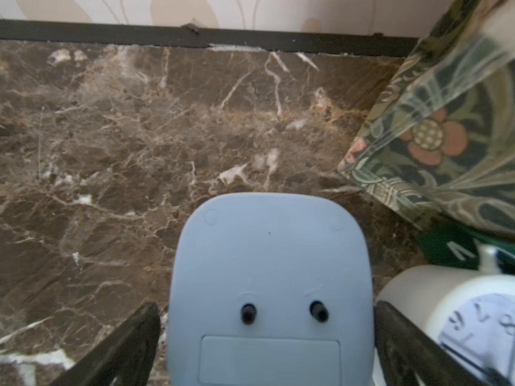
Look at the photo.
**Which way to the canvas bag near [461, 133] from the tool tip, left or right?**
Right

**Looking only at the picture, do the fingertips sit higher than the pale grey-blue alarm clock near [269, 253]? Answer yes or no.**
No

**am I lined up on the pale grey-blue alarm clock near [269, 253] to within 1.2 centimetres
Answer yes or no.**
No

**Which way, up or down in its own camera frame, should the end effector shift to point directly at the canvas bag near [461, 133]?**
Up

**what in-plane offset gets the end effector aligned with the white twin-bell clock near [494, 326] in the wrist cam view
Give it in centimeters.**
Right 10.1 centimetres, down 0.4 centimetres

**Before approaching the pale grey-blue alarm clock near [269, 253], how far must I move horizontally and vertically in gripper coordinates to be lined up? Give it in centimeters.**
Right 0.2 centimetres, up 2.3 centimetres

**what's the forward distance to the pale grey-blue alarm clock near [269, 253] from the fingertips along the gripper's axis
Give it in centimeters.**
1.1 centimetres

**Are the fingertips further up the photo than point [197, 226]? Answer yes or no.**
No

